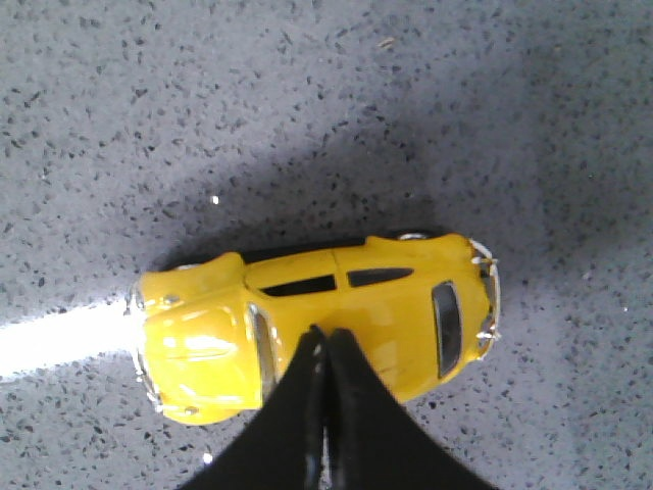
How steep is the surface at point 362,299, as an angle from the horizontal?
~29 deg
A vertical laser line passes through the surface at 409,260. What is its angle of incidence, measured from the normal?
~49 deg
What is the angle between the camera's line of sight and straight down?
~12 deg
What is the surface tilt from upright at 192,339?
~75 deg
